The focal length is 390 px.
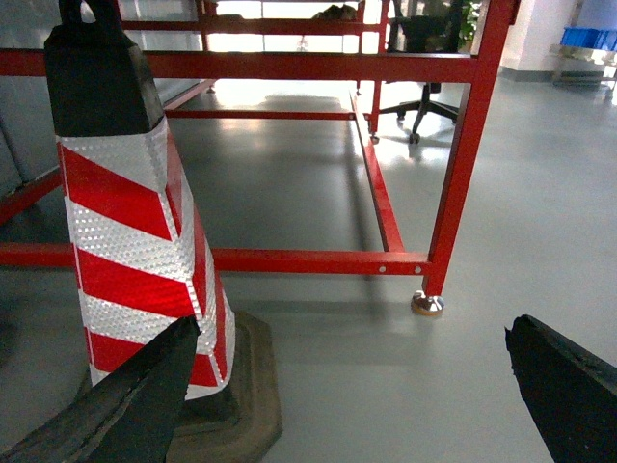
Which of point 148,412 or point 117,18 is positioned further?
point 117,18

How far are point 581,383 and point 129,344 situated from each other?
582 millimetres

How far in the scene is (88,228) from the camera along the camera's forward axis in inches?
18.62

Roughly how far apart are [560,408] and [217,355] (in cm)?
58.1

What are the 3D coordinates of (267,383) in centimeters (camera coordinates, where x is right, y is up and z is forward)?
(-9.0, -27.1, 72.3)

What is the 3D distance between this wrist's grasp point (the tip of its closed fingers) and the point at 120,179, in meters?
0.438

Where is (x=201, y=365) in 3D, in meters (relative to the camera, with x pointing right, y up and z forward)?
(-0.175, -0.192, 0.589)

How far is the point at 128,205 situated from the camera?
0.470m

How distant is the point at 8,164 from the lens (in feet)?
4.132

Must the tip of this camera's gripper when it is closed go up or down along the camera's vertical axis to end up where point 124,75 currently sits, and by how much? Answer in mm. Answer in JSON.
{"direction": "up", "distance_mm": 202}

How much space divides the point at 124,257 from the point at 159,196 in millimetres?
95

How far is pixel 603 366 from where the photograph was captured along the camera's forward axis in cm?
8.1

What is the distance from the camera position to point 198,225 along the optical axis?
59.0 cm

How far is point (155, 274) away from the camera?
20.15 inches

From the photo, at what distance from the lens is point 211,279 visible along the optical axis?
624 mm

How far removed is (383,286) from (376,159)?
56.7 cm

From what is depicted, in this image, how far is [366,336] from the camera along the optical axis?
0.868 m

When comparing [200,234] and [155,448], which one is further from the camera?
[200,234]

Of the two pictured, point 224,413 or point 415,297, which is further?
point 415,297

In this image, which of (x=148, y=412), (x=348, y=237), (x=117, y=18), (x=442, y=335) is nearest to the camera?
(x=148, y=412)

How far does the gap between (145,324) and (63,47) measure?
350 millimetres

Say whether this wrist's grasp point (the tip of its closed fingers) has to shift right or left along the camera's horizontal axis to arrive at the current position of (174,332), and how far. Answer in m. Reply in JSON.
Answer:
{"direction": "left", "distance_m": 0.041}

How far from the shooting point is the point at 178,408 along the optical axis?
90 millimetres

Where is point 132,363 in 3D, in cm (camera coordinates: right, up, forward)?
(-3.7, -2.5, 7.8)

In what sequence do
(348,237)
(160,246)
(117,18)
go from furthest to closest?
(348,237) → (160,246) → (117,18)

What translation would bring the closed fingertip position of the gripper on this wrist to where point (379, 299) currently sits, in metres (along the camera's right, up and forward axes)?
(0.152, -0.128, 0.870)

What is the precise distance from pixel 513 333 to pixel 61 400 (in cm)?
86.5
